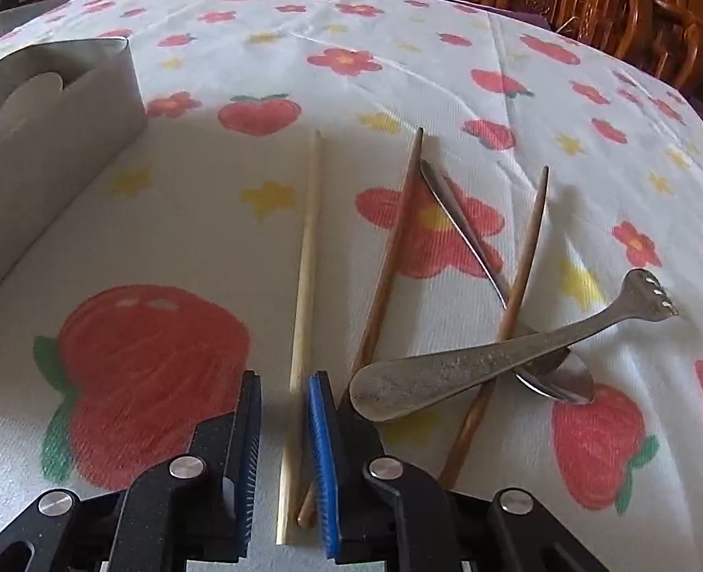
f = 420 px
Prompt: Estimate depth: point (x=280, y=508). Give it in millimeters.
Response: 108 millimeters from the camera.

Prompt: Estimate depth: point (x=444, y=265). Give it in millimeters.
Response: 171 millimeters from the camera.

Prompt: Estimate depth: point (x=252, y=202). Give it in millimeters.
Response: 183 millimeters from the camera.

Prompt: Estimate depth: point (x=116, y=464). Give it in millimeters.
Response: 107 millimeters from the camera.

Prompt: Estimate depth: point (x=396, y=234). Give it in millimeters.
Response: 177 millimeters from the camera.

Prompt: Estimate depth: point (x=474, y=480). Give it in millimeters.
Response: 118 millimeters from the camera.

